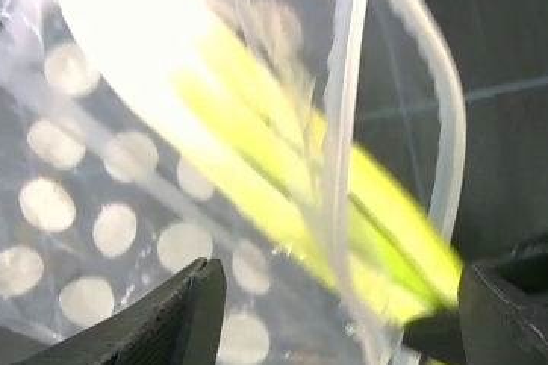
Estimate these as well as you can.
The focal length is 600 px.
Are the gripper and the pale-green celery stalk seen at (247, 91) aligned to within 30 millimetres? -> No
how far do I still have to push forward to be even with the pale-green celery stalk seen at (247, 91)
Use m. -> Estimated 0.106 metres.
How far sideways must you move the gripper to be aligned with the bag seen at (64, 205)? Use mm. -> Looks like 151 millimetres left.
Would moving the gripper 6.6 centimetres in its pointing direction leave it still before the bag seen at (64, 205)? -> Yes
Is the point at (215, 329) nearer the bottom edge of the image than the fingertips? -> Yes.
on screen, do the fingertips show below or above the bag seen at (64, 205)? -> In the photo, the fingertips are below the bag seen at (64, 205).
